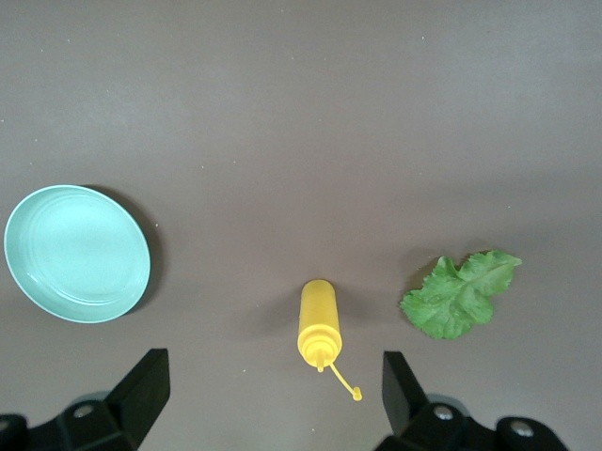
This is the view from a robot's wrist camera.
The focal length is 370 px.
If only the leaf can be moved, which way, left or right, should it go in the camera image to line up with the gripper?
left
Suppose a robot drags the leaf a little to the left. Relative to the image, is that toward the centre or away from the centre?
toward the centre
